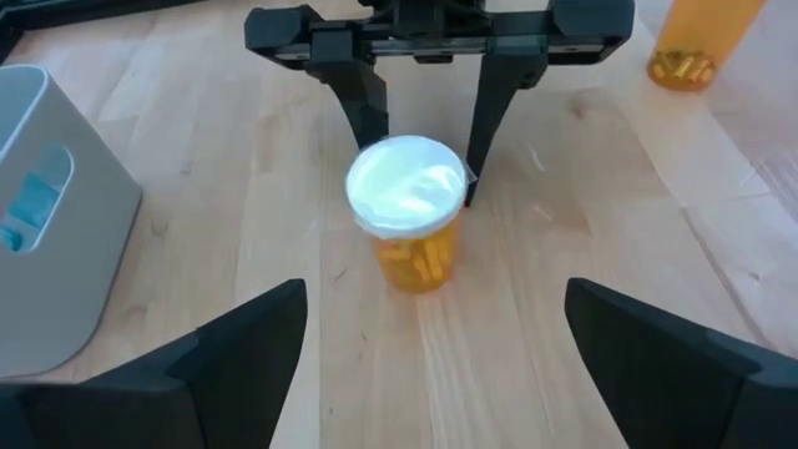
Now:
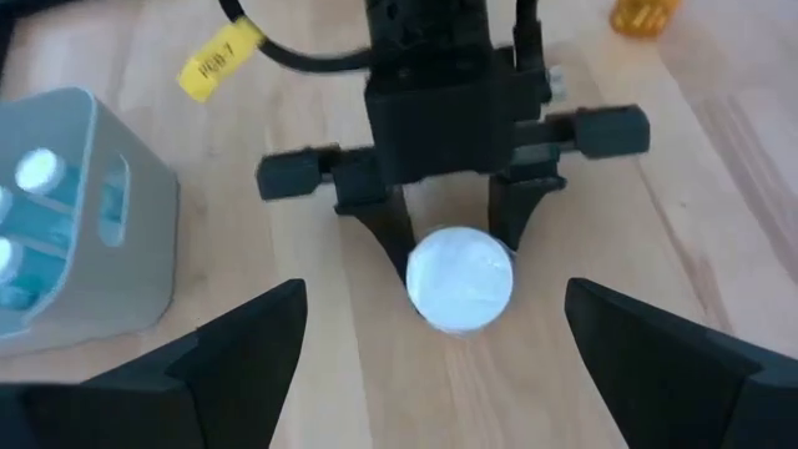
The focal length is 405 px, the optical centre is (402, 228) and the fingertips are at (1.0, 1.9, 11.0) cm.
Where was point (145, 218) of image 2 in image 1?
[78, 227]
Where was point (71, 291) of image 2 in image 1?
out of view
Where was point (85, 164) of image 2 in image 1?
[8, 144]
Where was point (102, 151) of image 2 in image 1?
[40, 137]
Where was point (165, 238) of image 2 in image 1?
[105, 259]
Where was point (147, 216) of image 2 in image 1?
[86, 227]
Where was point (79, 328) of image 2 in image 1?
out of view
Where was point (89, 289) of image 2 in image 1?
out of view
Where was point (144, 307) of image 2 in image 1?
[56, 344]
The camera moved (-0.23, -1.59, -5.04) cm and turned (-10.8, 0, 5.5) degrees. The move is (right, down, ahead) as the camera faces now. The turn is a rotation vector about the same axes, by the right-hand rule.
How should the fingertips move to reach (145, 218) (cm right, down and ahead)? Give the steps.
Same point in image 1: (78, 227)
Lens distortion: small
With the camera's turn undone = (78, 227) rotated by (10.8, 0, -5.5) degrees = (72, 182)
Shift in x = 72 - 145 = -73 px
Pixels from centre = 72 - 402 = -330 px
Depth = (focal length * move right - pixels from centre * move ahead) / shift = (405 * (-0.23) - (-330) * (-5.04)) / (-73) = (-93.15 - 1663.2) / (-73) = -1756.35 / (-73) = 24.1 cm
Right of the camera ~ -15.5 cm
Down from the camera ~ -0.6 cm
From the fingertips = (right, down, depth) - fingertips = (-15.5, -0.6, 24.1) - (1.0, 1.9, 11.0) = (-16.5, -2.5, 13.1) cm
Would the fingertips close on that exact spot? no
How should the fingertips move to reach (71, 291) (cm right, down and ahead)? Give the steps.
Same point in image 1: out of view, so can't triangulate
Depth ~ 19.1 cm
Right of the camera ~ -15.8 cm
Down from the camera ~ 3.0 cm
From the fingertips = (right, down, depth) - fingertips = (-15.8, 3.0, 19.1) - (1.0, 1.9, 11.0) = (-16.8, 1.1, 8.1) cm
Would the fingertips close on that exact spot? no
